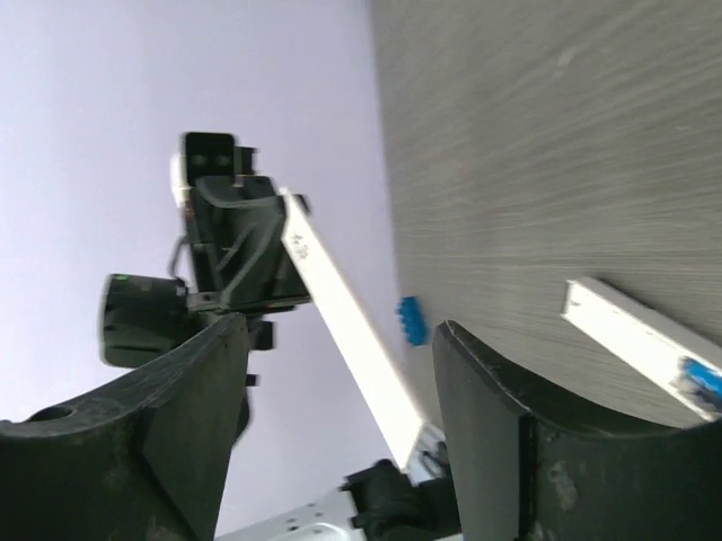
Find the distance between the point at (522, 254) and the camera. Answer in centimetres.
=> 43.1 centimetres or so.
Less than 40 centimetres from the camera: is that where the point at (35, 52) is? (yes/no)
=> No
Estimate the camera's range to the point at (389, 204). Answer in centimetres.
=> It's about 76.9 centimetres away.
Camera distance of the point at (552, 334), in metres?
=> Somewhere near 0.403 metres.
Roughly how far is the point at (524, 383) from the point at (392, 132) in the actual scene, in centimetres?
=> Looks like 66.1 centimetres.
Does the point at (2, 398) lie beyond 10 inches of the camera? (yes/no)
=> Yes
